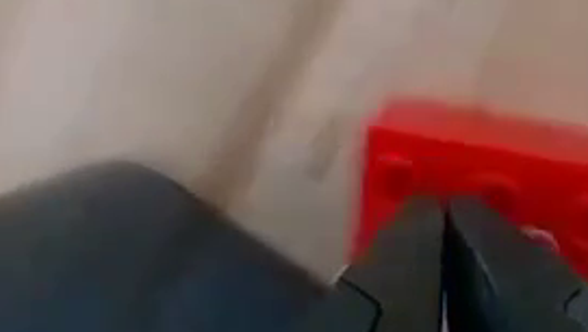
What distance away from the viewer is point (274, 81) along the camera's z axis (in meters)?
0.140

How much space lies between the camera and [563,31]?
11.6cm

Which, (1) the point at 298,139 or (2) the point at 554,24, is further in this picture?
(1) the point at 298,139

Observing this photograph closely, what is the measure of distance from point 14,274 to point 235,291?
3.7cm

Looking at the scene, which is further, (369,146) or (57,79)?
(57,79)

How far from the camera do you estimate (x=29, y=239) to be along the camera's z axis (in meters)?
0.124

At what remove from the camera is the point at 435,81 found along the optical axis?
12.7 cm

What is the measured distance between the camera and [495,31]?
12.0cm

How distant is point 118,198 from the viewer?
0.145m

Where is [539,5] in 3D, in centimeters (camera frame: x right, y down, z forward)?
(4.2, -2.8, 11.6)

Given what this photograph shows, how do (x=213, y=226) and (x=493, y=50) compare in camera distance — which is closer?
(x=493, y=50)

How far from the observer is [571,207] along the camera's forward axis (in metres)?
0.104

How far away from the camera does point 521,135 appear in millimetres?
114

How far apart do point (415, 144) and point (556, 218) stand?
0.081ft

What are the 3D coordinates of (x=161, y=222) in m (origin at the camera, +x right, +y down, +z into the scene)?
(-0.025, 0.011, 0.142)

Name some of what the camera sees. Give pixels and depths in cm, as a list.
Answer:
- red brick (554, 192): 10.5 cm

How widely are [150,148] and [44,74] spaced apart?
2.9 cm

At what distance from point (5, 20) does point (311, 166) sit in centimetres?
7.5
